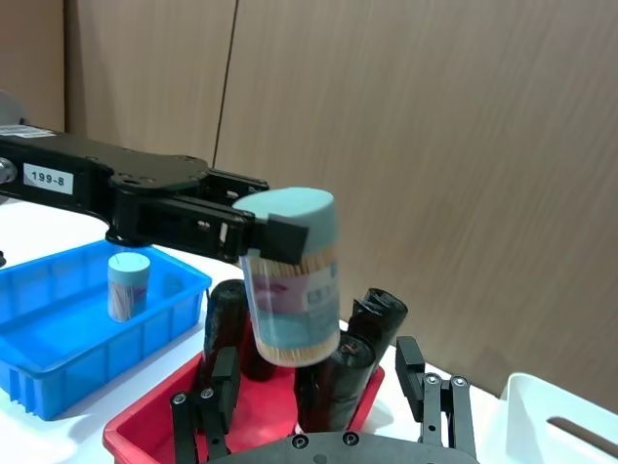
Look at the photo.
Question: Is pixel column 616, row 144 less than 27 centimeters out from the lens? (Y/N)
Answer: N.

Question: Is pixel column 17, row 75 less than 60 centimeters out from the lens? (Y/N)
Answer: N.

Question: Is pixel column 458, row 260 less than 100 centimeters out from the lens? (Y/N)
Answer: Y.

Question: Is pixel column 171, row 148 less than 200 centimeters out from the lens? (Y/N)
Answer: Y.

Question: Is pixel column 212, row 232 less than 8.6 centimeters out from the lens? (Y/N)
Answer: N.

